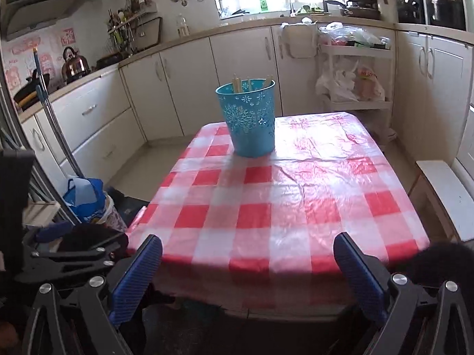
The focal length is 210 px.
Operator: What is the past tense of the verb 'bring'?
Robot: The past tense of 'bring' is 'brought'.
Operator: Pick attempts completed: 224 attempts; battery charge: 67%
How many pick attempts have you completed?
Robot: I have completed 224 pick attempts.
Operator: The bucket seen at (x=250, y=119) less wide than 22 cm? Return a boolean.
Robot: True
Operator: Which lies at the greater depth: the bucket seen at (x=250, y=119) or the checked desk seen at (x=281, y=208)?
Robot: It would be the bucket.
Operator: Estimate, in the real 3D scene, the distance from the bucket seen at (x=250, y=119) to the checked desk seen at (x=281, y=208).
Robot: Just about 19.6 cm.
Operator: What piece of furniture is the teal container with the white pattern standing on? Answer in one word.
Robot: Table
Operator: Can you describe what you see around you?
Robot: I'm in a kitchen with pale cabinets along the walls and a table covered in a red and white checked cloth. A teal bucket with a white pattern stands on the table. Behind it there is a white rack holding bags, and a kettle sits on the counter to the left.
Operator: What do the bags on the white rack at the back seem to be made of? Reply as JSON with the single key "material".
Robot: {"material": "plastic"}
